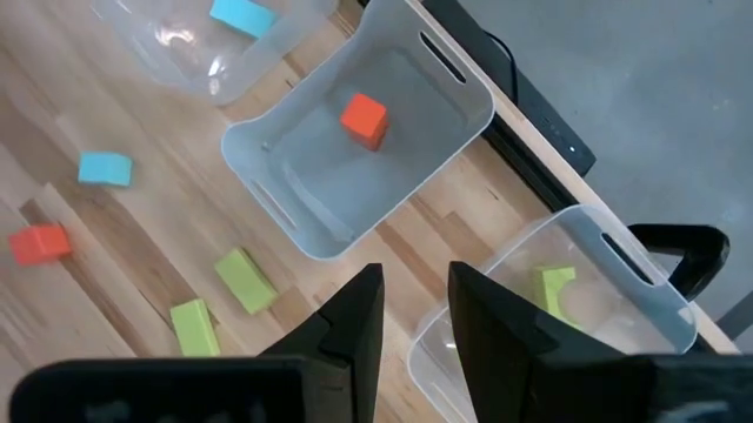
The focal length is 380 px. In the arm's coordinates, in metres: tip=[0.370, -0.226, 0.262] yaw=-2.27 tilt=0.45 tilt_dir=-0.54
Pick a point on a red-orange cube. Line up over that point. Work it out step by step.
Red-orange cube: at (40, 244)
Spot straight below the gripper: (416, 253)
Error right in the image ≈ -0.362 m
Error up in the image ≈ 0.006 m
Image right, in the arm's axes = (cos(yaw), sin(yaw)) = (cos(-2.27), sin(-2.27)) = (-0.644, -0.765)
Image up, in the arm's axes = (-sin(yaw), cos(yaw)) = (0.765, -0.644)
Move = error right · image right + error up · image up = -0.362 · (-0.644, -0.765) + 0.006 · (0.765, -0.644) = (0.238, 0.273) m
Target = tip + move = (0.370, -0.226) + (0.238, 0.273) = (0.608, 0.047) m
Distance to move = √(0.238² + 0.273²) = 0.362 m
Lined up before moving (within 0.02 m)? 0.362 ≥ 0.02, so no
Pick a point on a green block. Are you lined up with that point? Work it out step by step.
Green block: at (239, 272)
Spot straight below the gripper: (416, 253)
Error right in the image ≈ -0.175 m
Error up in the image ≈ -0.019 m
Image right, in the arm's axes = (cos(yaw), sin(yaw)) = (cos(-2.27), sin(-2.27)) = (-0.644, -0.765)
Image up, in the arm's axes = (-sin(yaw), cos(yaw)) = (0.765, -0.644)
Move = error right · image right + error up · image up = -0.175 · (-0.644, -0.765) + (-0.019) · (0.765, -0.644) = (0.098, 0.146) m
Target = tip + move = (0.370, -0.226) + (0.098, 0.146) = (0.468, -0.080) m
Distance to move = √(0.098² + 0.146²) = 0.176 m
Lined up (within 0.02 m)? 0.176 ≥ 0.02, so no
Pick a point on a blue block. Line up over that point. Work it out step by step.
Blue block: at (106, 166)
Spot straight below the gripper: (416, 253)
Error right in the image ≈ -0.304 m
Error up in the image ≈ 0.084 m
Image right, in the arm's axes = (cos(yaw), sin(yaw)) = (cos(-2.27), sin(-2.27)) = (-0.644, -0.765)
Image up, in the arm's axes = (-sin(yaw), cos(yaw)) = (0.765, -0.644)
Move = error right · image right + error up · image up = -0.304 · (-0.644, -0.765) + 0.084 · (0.765, -0.644) = (0.260, 0.178) m
Target = tip + move = (0.370, -0.226) + (0.260, 0.178) = (0.630, -0.048) m
Distance to move = √(0.260² + 0.178²) = 0.315 m
Lined up before moving (within 0.02 m)? 0.315 ≥ 0.02, so no
